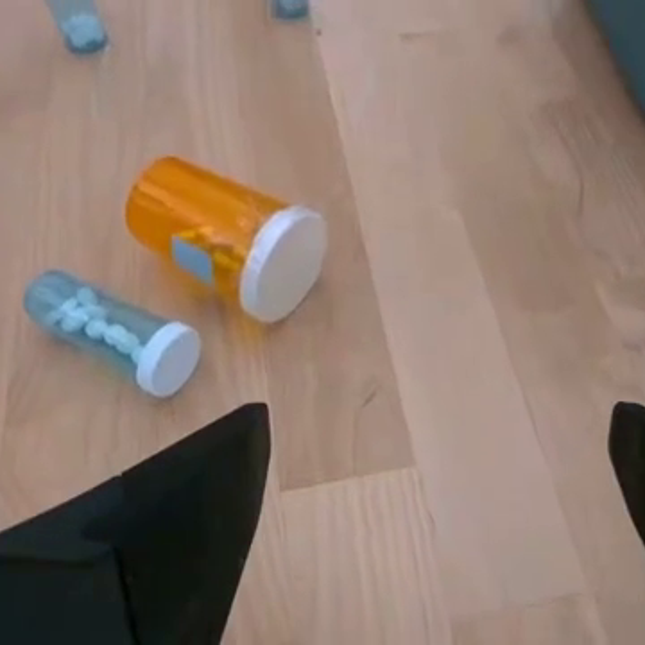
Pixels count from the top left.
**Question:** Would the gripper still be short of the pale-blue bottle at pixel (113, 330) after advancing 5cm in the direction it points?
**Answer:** yep

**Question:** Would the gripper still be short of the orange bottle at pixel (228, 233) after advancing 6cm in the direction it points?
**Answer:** yep

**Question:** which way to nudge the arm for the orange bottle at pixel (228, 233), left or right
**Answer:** left

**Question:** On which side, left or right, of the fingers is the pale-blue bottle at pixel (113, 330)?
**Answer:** left

